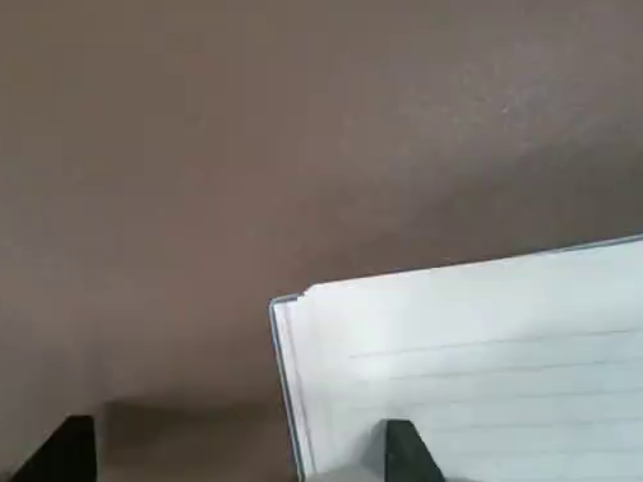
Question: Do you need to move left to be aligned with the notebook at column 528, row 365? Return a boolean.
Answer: False

